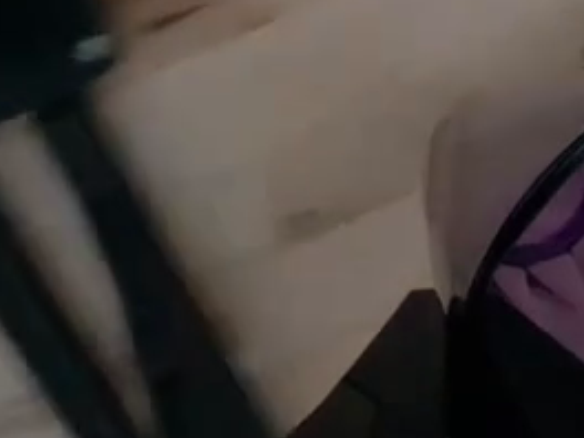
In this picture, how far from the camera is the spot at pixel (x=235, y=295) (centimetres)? about 33.0 cm
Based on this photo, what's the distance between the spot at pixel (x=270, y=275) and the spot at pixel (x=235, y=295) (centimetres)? about 1.8 cm
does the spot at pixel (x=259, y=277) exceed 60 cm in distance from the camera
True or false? false
